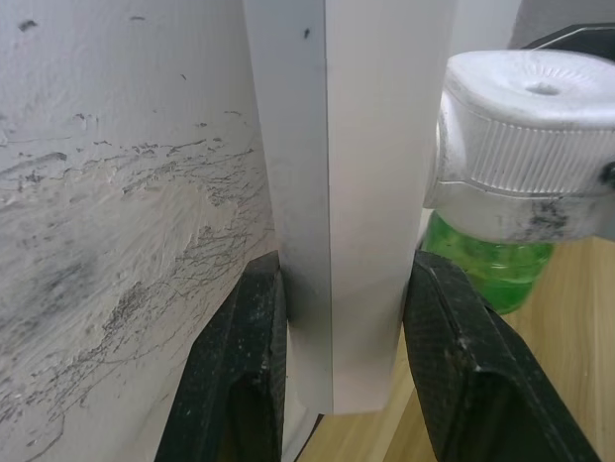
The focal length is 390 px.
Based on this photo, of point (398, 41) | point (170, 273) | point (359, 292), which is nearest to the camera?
point (398, 41)

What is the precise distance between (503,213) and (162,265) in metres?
0.085

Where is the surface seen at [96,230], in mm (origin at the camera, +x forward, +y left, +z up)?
(85, 46, 0)

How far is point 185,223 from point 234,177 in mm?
20

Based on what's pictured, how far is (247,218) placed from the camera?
12.9 cm

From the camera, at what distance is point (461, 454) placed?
66 millimetres

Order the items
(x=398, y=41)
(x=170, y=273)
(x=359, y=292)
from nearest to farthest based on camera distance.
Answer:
(x=398, y=41)
(x=359, y=292)
(x=170, y=273)

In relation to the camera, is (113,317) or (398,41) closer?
(398,41)

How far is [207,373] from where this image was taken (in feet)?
0.205

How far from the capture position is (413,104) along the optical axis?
0.061 m

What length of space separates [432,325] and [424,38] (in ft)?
0.157

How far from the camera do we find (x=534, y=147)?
8.1cm

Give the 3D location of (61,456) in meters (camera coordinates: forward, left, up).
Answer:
(0.103, 0.066, -0.060)

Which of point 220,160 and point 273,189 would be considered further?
point 220,160

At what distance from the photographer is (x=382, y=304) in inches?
3.26

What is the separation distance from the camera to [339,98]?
2.36 inches

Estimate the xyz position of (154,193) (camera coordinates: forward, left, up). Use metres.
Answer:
(0.091, 0.036, 0.009)

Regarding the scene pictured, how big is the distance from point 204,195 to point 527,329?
14.55 inches

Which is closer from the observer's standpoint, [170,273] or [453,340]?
[453,340]

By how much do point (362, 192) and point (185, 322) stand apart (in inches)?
3.14

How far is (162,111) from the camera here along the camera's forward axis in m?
0.084

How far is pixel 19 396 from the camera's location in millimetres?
85

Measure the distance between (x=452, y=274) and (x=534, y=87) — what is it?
5.3 centimetres
